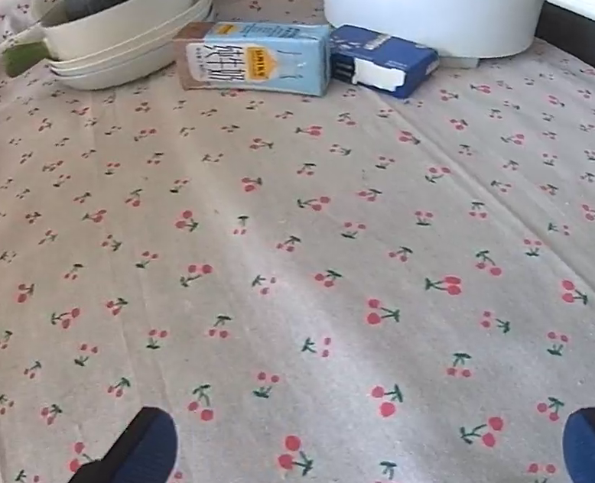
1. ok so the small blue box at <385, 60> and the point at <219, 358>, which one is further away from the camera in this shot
The small blue box at <385, 60>, it's more distant.
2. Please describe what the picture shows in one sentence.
The picture shows a light cloth printed with red cherries and green leaves, with a light blue carton, a dark blue box, stacked pale dishes and a white container at the far side, and two dark gripper tips at the near edge.
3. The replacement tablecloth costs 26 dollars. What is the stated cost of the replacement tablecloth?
26 dollars
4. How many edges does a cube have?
Twelve edges
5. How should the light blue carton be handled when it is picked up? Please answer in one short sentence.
Grip it gently by its sides so that it is not crushed.
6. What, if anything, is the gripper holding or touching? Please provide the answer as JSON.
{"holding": null, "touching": null}
